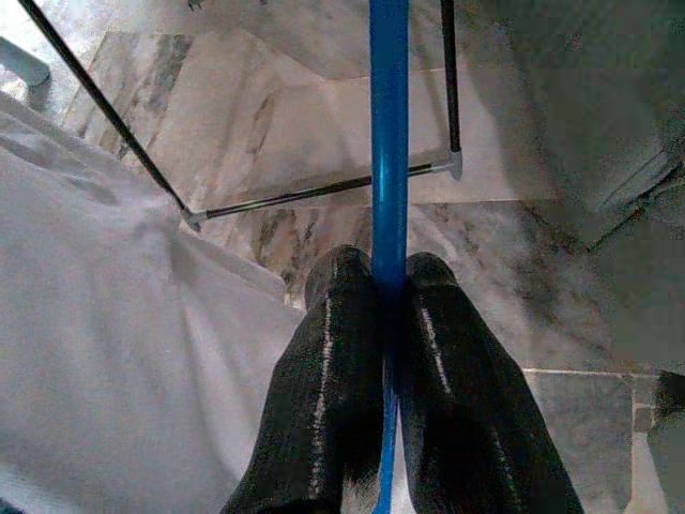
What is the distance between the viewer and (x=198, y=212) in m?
0.93

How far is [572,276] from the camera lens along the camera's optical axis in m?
0.73

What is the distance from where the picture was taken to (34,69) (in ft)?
3.67

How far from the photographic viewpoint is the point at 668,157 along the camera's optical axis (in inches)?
14.35

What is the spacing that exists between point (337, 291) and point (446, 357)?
21 millimetres

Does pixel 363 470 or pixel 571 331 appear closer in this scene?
pixel 363 470

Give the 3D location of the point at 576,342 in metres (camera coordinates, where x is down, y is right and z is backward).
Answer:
(0.147, 0.380, -0.703)

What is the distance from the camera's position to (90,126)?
1062 mm

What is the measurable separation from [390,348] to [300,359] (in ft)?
0.09

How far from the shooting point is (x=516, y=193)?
2.592 feet

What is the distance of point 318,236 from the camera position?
2.804ft

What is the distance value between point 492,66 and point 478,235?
34.8 cm

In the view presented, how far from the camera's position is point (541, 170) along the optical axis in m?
0.79

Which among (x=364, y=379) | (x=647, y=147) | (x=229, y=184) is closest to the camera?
(x=364, y=379)

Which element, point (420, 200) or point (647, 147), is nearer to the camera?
point (647, 147)

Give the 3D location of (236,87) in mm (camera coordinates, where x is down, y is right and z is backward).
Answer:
(-376, -246, -986)

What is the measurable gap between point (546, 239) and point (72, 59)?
0.82 meters

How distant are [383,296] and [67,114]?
1.28 meters

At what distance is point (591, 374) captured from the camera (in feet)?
2.25

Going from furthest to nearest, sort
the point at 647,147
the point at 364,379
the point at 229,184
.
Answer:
the point at 229,184, the point at 647,147, the point at 364,379

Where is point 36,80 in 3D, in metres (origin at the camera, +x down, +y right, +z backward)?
(-0.450, -0.808, -1.136)

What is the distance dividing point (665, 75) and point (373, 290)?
1.317ft

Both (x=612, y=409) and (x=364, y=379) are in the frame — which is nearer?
(x=364, y=379)
